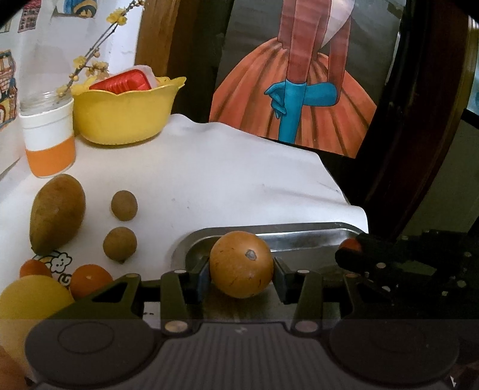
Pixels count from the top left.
**Question:** If the brown oval fruit at 242,267 is dragged toward the orange fruit at 89,278, which side of the brown oval fruit at 242,267 trails, left or right?
**Answer:** right

**Question:** Which side of the orange fruit at 89,278, left or right in the camera view, faces away from the brown oval fruit at 242,267?
**Answer:** left

